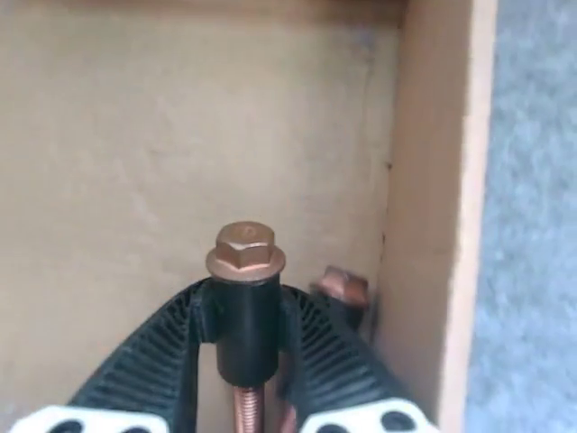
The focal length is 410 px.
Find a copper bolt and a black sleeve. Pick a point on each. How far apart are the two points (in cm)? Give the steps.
Copper bolt: at (246, 253), depth ~ 10.5 cm
Black sleeve: at (244, 339), depth ~ 11.3 cm
Offset in the image plane ~ 2.5 cm
Depth offset = 11.3 - 10.5 = 0.8 cm
Distance = sqrt(offset in the image plane**2 + depth offset**2) = sqrt(2.5**2 + 0.8**2) = 2.6 cm
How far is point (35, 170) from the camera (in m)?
0.17
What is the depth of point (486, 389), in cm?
14.3
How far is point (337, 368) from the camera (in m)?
0.09
